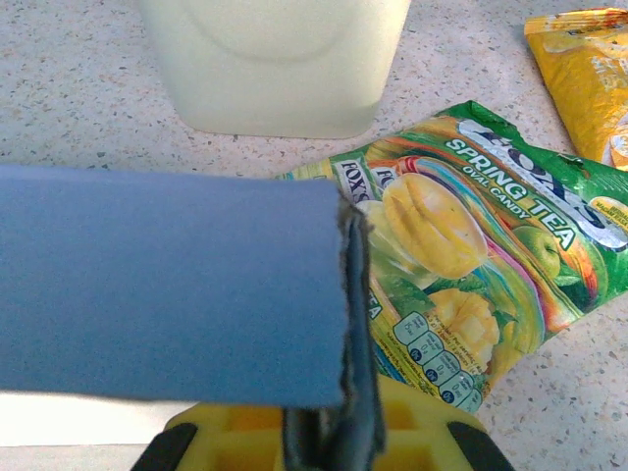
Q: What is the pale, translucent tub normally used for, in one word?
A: Storage
Q: Which is closer to the camera if you compare the surface at 507,436 and the surface at 405,76?
A: the surface at 507,436
Q: Does the surface at 514,65 lie beyond 50 cm of the camera? Write 1 for yes and 0 for no.
A: 0
Q: Does the camera see the green bag at 491,255 from a shorter distance than the surface at 235,113? Write 1 for yes and 0 for no.
A: 1
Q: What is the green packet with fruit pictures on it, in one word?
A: Candy
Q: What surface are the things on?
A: They are on a light, speckled stone-like surface.
